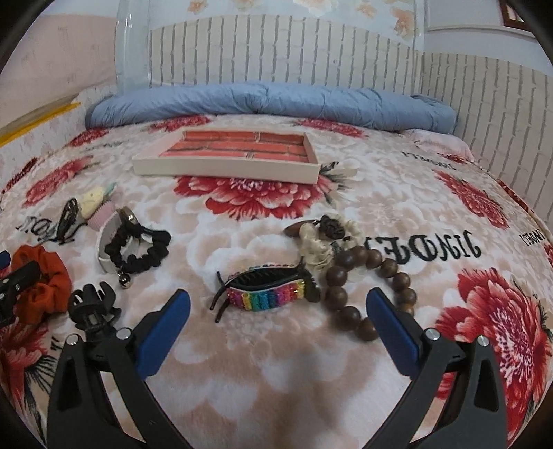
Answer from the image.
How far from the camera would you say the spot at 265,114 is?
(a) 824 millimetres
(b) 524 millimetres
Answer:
a
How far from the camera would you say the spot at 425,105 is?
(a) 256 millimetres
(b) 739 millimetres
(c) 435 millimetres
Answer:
b
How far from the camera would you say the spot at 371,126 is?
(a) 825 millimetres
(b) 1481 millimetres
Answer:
a
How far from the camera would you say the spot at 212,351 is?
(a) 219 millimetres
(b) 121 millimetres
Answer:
b
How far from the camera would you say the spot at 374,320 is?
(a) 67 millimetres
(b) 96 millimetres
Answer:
b
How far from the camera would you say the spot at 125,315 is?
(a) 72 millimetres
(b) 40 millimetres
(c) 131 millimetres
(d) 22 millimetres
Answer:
c
